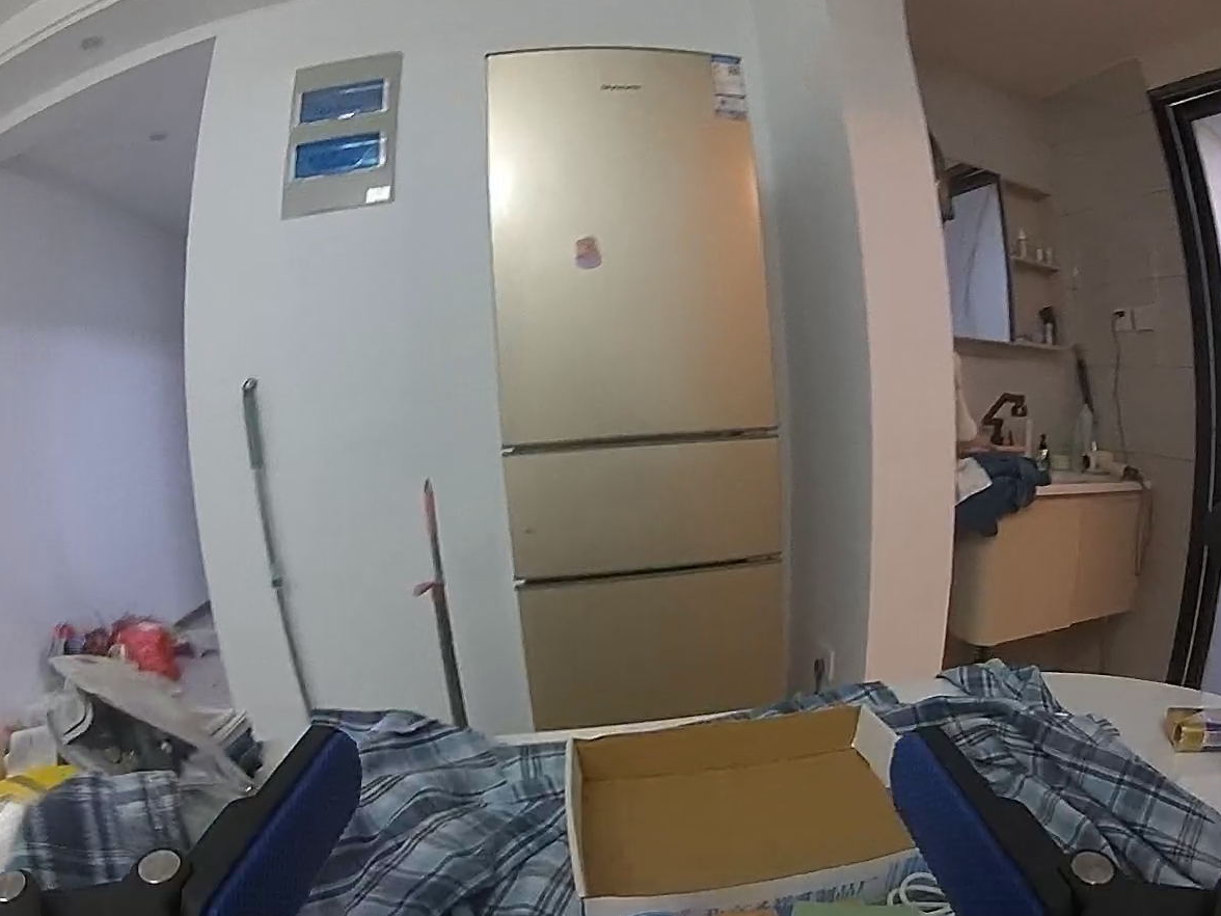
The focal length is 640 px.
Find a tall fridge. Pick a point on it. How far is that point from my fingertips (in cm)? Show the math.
Where the fingertips would meet: at (626, 710), depth ≈ 13.1 cm
Tall fridge: at (625, 206), depth ≈ 107.2 cm
Ahead = object depth − fingertip depth = 107.2 − 13.1 = 94.1 cm
Right of the fingertips ≈ -0.4 cm
Down from the fingertips ≈ -66.4 cm
Straight-line distance = √(ahead² + right² + down²) = √(94.1² + (-0.4)² + (-66.4)²) = 115.2 cm
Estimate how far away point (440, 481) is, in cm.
161.6
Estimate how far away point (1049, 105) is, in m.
1.592
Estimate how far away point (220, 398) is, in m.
1.466
